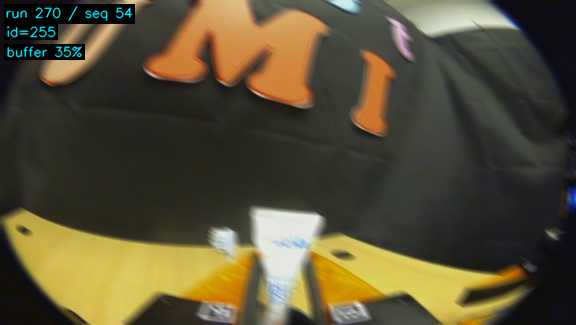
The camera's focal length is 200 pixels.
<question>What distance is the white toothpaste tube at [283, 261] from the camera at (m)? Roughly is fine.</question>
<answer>around 0.11 m</answer>
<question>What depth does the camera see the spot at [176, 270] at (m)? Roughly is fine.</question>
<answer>around 0.27 m</answer>
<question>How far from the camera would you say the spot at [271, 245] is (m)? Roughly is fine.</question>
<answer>around 0.11 m</answer>
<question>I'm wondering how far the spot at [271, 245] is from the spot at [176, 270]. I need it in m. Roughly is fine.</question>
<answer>around 0.30 m</answer>
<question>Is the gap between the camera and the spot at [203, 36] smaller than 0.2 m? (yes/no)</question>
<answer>no</answer>
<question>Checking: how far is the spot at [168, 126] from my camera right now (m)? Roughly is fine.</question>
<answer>around 0.32 m</answer>
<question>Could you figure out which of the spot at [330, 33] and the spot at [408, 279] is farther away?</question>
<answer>the spot at [330, 33]</answer>
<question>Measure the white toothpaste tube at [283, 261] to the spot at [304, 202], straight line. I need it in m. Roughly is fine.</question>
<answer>around 0.39 m</answer>
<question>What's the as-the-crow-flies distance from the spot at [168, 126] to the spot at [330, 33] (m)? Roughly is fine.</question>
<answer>around 0.54 m</answer>
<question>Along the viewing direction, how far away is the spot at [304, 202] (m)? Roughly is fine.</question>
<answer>around 0.49 m</answer>
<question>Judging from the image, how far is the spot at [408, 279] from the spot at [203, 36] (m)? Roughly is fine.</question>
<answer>around 0.75 m</answer>
